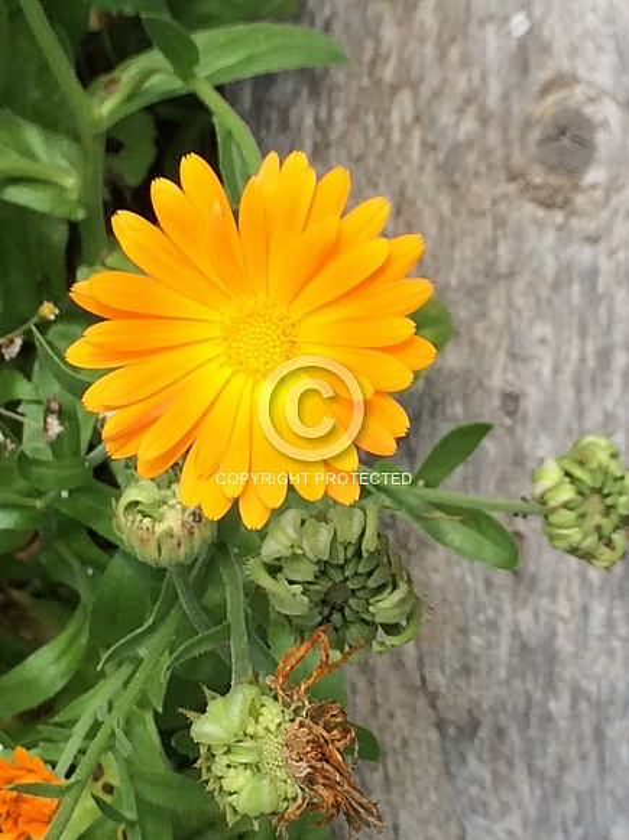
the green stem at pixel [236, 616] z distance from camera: 25.4 cm
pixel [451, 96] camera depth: 29.1 cm
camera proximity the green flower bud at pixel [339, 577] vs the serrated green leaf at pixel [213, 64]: the green flower bud
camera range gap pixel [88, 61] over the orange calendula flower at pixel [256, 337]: 8.2 cm
